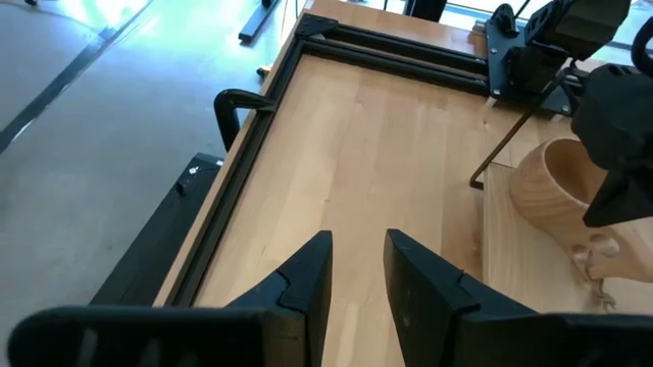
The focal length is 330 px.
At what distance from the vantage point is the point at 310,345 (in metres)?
0.063

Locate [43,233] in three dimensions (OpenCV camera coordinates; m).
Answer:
(-1.032, 0.169, 1.177)

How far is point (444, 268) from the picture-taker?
7.6cm

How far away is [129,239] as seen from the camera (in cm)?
120.6

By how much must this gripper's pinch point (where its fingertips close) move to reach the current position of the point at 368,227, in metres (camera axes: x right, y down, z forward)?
(0.036, 0.029, 0.277)

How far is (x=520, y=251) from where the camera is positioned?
13.39 inches

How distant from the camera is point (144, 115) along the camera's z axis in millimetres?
1538

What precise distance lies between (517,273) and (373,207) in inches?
6.50

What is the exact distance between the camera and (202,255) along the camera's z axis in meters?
0.338

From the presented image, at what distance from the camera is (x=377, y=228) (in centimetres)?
38.7

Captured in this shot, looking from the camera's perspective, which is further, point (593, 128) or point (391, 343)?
point (391, 343)

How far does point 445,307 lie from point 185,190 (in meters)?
0.778

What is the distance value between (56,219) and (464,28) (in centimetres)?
146.5

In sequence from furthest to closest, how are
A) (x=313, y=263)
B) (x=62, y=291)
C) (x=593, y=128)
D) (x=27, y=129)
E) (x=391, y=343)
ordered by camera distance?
(x=27, y=129)
(x=62, y=291)
(x=391, y=343)
(x=593, y=128)
(x=313, y=263)

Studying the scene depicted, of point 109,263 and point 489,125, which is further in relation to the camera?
point 109,263

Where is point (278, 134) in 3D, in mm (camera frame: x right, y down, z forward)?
(-70, -71, 446)

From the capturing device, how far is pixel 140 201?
4.246 feet

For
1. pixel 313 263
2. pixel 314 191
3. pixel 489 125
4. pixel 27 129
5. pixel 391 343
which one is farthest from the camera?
pixel 27 129

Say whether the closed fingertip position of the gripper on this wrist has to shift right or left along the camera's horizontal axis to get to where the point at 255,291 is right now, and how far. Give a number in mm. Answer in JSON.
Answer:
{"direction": "left", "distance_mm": 25}

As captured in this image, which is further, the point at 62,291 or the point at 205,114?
the point at 205,114

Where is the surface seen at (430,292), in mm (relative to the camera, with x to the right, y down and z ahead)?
(22, 23, 72)

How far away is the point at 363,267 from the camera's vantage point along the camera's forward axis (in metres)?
0.361

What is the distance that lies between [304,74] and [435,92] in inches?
8.17

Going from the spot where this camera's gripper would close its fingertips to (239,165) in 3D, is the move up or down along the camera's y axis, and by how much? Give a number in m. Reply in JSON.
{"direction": "up", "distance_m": 0.045}

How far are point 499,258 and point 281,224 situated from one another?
0.234 meters

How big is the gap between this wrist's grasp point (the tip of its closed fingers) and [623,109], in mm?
207

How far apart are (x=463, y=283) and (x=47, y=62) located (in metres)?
2.265
